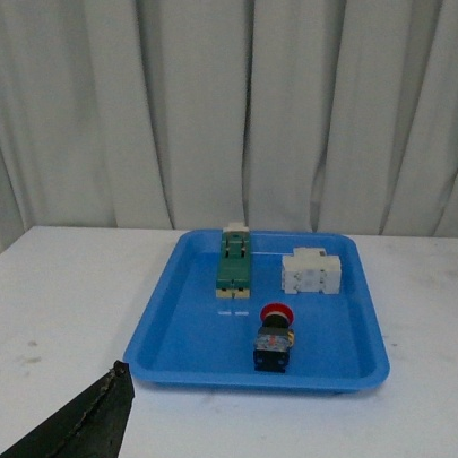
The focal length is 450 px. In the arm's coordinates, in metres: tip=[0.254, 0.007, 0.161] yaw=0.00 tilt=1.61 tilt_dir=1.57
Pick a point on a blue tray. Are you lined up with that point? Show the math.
Blue tray: pixel (155, 345)
Where the gripper would land if lowered straight down: below the picture
Offset right in the picture: about -0.125 m
Offset up in the picture: about 0.325 m
Picture right, in the arm's axes = (cos(yaw), sin(yaw)) = (cos(0.00), sin(0.00)) = (1.000, 0.000)
Picture up, in the arm's axes = (-sin(yaw), cos(yaw)) = (0.000, 1.000)
Move = offset right * picture right + offset up * picture up = -0.125 * (1.000, 0.000) + 0.325 * (0.000, 1.000) = (-0.125, 0.325) m
Goal = tip + move = (0.254, 0.007) + (-0.125, 0.325) = (0.129, 0.332) m
Distance to move = sqrt((-0.125)^2 + 0.325^2) = 0.348 m
Lined up (within 0.02 m)? 0.348 >= 0.02, so no
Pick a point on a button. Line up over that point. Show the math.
Button: pixel (275, 336)
Where the gripper would land if lowered straight down: below the picture
Offset right in the picture: about 0.006 m
Offset up in the picture: about 0.317 m
Picture right, in the arm's axes = (cos(yaw), sin(yaw)) = (cos(0.00), sin(0.00)) = (1.000, 0.000)
Picture up, in the arm's axes = (-sin(yaw), cos(yaw)) = (0.000, 1.000)
Move = offset right * picture right + offset up * picture up = 0.006 * (1.000, 0.000) + 0.317 * (0.000, 1.000) = (0.006, 0.317) m
Goal = tip + move = (0.254, 0.007) + (0.006, 0.317) = (0.260, 0.324) m
Distance to move = sqrt(0.006^2 + 0.317^2) = 0.317 m
Lined up already (within 0.02 m)? 0.317 >= 0.02, so no
